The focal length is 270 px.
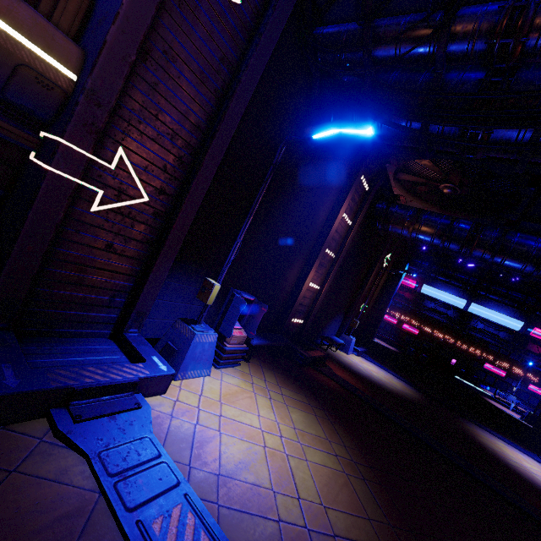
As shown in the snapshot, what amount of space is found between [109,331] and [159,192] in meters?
3.01

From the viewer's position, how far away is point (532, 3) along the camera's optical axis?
14.1ft

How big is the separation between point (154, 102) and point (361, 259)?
14201 millimetres

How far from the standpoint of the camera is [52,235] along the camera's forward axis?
4.03 meters

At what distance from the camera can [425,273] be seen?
32.3 m

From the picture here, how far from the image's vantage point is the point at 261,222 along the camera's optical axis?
8.13m

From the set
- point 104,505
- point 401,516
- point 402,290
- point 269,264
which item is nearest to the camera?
point 104,505

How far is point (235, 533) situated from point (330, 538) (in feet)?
4.80

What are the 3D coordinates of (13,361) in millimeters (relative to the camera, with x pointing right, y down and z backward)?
(-3357, 1189, -3539)

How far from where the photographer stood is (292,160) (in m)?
8.12

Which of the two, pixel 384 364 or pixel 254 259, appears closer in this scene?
pixel 254 259

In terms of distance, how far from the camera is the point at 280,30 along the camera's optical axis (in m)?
5.61

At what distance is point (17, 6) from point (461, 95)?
23.3 feet

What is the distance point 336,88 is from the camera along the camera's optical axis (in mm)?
6871

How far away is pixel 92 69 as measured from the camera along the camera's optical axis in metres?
3.67

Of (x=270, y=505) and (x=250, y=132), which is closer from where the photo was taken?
(x=270, y=505)

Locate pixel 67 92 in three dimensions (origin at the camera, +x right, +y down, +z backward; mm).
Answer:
(-2887, -2527, -3842)

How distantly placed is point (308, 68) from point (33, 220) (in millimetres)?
7221

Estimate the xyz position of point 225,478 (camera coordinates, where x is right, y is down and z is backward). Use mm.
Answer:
(-647, 2979, -3867)

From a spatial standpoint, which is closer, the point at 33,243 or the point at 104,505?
the point at 104,505

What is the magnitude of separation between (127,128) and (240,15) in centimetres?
314

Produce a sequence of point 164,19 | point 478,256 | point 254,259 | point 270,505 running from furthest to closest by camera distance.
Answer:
1. point 478,256
2. point 254,259
3. point 164,19
4. point 270,505

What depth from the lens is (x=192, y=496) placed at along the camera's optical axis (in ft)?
10.8
